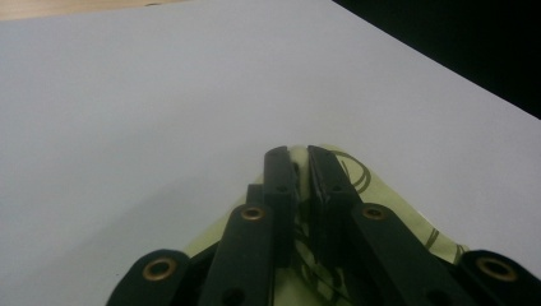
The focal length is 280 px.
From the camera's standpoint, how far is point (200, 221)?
0.150 metres

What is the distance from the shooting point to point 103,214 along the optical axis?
14.0 centimetres

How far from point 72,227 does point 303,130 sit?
159mm

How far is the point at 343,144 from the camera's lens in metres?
0.221

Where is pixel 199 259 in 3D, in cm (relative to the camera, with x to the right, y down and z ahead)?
(-1.6, 2.5, 6.4)

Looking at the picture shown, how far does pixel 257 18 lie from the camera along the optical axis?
329 millimetres

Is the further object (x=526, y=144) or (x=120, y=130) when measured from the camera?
(x=526, y=144)

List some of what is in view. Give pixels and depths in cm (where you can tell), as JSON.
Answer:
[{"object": "white counter", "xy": [160, 109], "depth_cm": 19.7}, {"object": "pale green printed cloth", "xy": [389, 198]}]

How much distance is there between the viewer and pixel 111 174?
6.11 inches

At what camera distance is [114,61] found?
217mm

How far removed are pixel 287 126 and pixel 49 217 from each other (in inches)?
6.15

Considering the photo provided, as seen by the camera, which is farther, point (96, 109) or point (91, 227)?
point (96, 109)

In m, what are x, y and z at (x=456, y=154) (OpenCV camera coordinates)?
(0.167, 0.002, 0.248)

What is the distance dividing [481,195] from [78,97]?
1.017ft

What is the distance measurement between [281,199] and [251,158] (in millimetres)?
108

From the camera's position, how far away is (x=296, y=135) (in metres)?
0.214

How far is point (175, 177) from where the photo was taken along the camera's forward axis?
164mm
